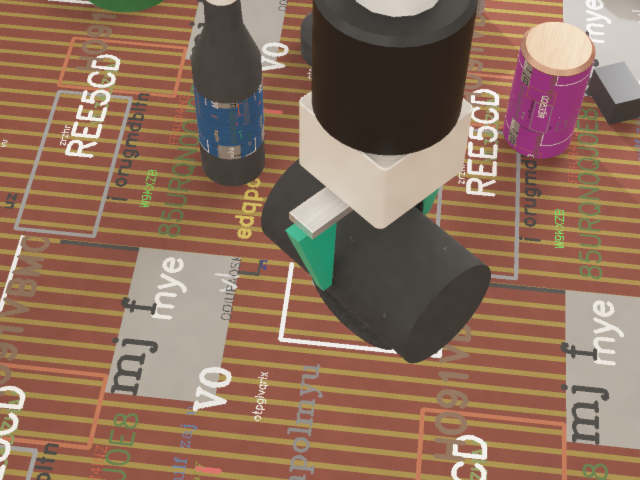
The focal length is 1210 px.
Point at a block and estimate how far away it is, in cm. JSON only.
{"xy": [615, 92], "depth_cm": 115.4}
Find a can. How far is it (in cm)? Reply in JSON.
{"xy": [548, 89], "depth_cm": 106.2}
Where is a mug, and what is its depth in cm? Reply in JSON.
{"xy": [387, 273], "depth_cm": 60.9}
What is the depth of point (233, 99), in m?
1.023
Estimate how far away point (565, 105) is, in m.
1.080
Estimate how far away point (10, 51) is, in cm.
121.5
